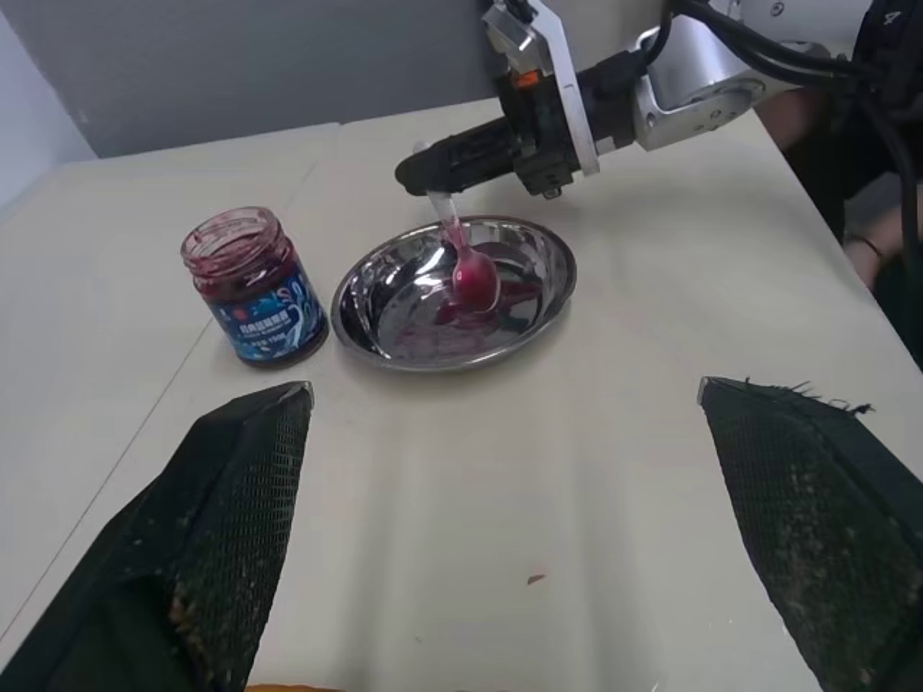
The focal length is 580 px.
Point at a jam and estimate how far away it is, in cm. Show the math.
Location: (241, 260)
Endpoints: (218, 215), (291, 361)
Size in the image = sqrt((291 - 218)^2 + (361 - 215)^2) = 163 px
True size ≈ 8.8 cm
Depth = focal length * true size / size in the image = 580 * 8.8 / 163 = 31.3 cm
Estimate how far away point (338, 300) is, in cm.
33.5
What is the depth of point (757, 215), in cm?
36.3
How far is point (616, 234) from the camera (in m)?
0.374
